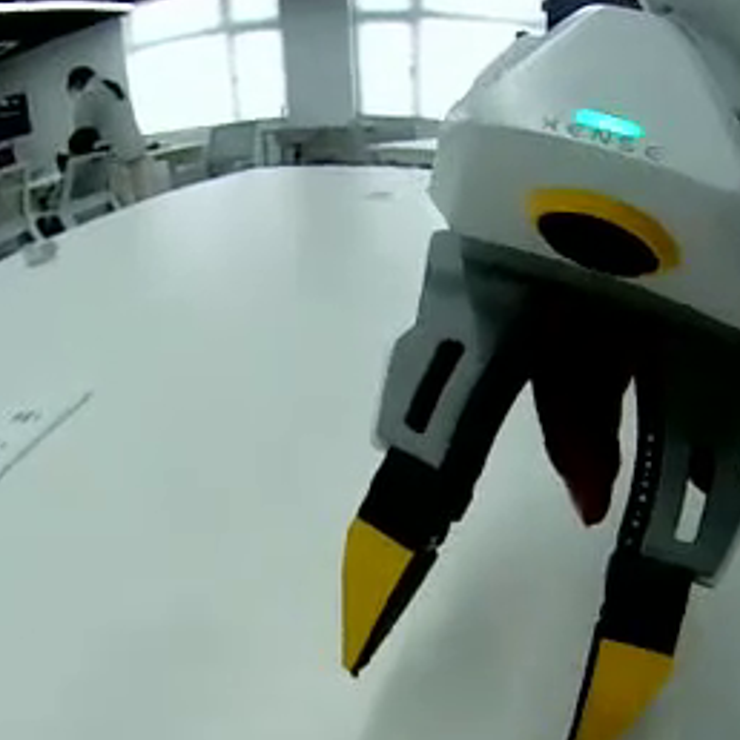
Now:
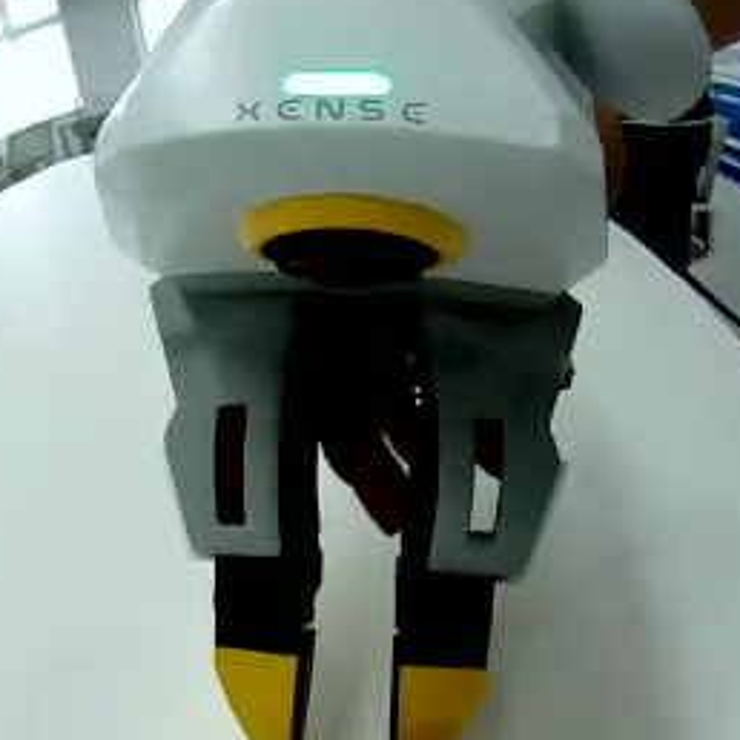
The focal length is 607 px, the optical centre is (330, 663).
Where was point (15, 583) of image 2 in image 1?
[153, 561]
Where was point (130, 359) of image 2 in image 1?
[299, 382]
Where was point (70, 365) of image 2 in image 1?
[241, 373]
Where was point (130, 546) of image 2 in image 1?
[266, 556]
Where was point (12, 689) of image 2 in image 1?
[128, 654]
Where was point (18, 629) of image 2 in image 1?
[146, 602]
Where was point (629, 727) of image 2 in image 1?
out of view
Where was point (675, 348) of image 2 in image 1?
out of view
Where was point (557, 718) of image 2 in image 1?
out of view
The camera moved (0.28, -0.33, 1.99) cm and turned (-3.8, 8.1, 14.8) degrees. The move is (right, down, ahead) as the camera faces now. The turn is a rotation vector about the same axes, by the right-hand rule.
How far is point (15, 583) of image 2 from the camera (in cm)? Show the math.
In image 1: (153, 561)
Lens distortion: too large to triangulate
Depth ≈ 22.5 cm
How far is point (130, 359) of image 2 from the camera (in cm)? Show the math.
In image 1: (299, 382)
Lens distortion: too large to triangulate
Depth ≈ 32.0 cm
